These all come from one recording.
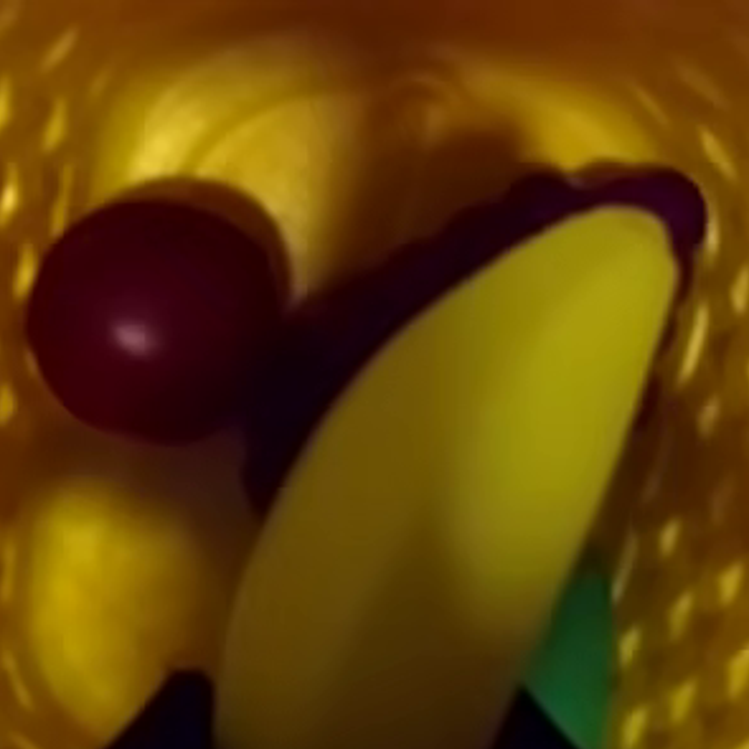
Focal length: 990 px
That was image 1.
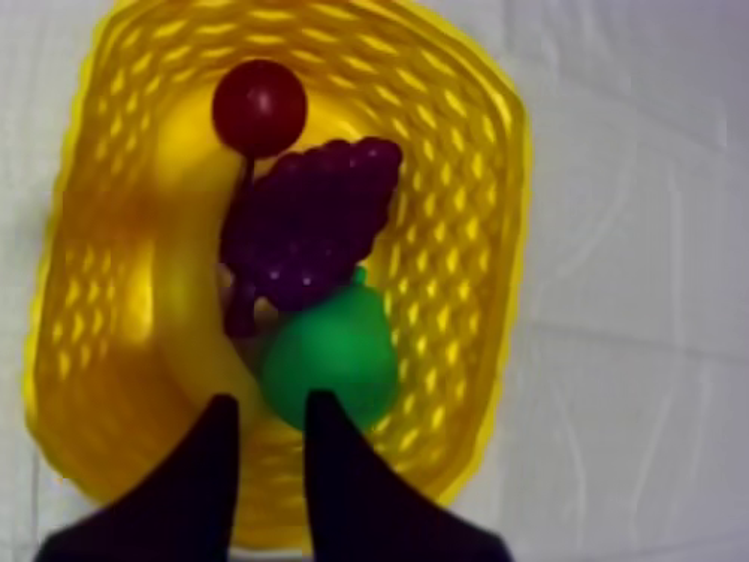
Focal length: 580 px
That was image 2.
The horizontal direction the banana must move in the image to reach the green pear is right.
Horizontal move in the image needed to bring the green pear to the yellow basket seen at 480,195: right.
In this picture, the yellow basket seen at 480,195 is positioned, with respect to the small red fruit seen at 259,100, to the right.
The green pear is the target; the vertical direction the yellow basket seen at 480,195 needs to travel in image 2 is down.
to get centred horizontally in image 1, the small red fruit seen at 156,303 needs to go right.
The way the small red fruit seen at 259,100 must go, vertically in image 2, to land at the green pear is down.
